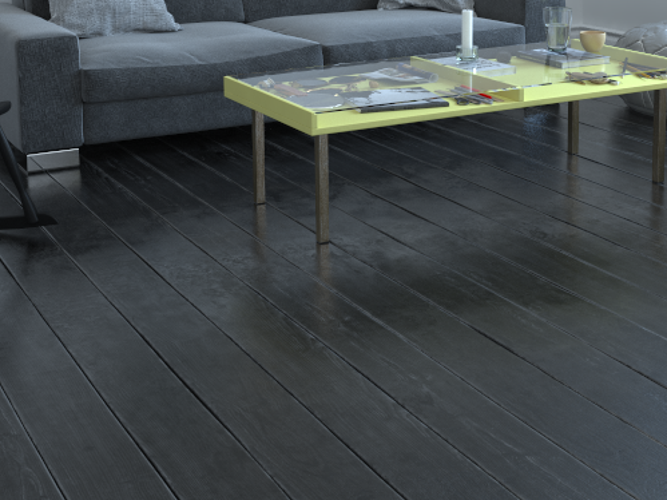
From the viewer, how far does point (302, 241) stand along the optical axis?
341 centimetres

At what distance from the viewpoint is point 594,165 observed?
4173 millimetres

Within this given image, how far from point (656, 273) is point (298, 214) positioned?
1064 mm

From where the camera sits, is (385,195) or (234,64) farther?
(234,64)

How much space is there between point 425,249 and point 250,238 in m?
0.50

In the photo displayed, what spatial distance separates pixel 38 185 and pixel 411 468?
2.14m

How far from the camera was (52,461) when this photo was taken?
2.26 metres

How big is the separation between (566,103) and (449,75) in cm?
565

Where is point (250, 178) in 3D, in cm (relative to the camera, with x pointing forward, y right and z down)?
(402, -28, -24)

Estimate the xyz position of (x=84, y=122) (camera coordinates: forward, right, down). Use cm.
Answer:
(412, -88, -44)

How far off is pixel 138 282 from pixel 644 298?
1.27 m

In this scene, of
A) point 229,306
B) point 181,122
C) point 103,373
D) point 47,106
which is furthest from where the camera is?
point 181,122

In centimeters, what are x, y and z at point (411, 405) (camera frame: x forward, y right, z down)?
(247, 15, 30)

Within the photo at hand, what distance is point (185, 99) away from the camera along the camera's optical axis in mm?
4272

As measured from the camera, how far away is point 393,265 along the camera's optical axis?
3223 millimetres

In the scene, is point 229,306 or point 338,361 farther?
point 229,306

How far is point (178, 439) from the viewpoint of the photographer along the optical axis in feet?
7.68

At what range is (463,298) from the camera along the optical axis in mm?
2999

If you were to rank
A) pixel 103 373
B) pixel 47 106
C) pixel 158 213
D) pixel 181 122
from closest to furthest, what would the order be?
pixel 103 373
pixel 158 213
pixel 47 106
pixel 181 122

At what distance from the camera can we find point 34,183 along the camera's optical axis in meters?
3.97

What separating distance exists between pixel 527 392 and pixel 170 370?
29.5 inches

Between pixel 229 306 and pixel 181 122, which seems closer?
pixel 229 306

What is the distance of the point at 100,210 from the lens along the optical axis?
3.69 m
